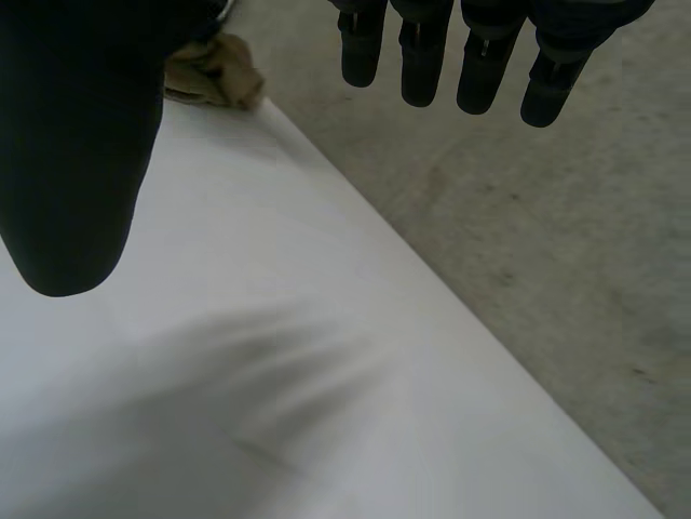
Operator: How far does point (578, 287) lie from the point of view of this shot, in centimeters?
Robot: Roughly 58.6 centimeters.
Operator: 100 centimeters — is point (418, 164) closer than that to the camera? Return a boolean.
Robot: True
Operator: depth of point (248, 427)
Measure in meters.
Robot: About 0.216 meters.
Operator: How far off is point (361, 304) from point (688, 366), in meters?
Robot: Roughly 0.440 meters.
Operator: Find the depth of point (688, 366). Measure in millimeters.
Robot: 526 millimeters from the camera.
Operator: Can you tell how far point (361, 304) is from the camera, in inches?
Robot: 16.0 inches.
